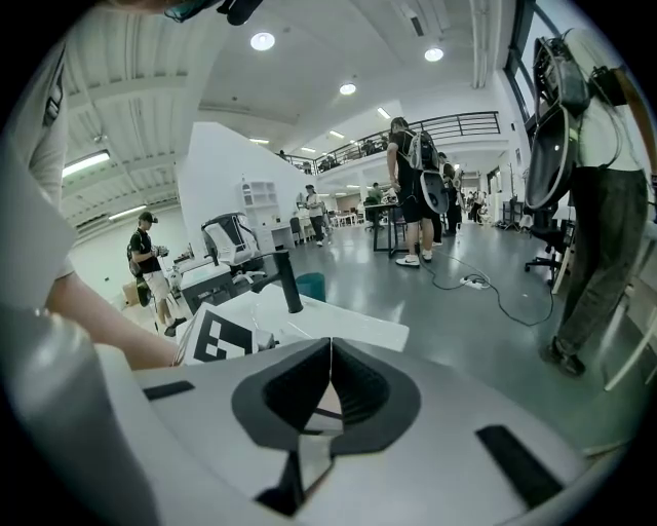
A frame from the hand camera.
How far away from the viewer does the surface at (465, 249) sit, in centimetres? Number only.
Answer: 202
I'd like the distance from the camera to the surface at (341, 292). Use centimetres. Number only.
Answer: 152
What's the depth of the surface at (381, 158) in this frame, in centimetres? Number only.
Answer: 497
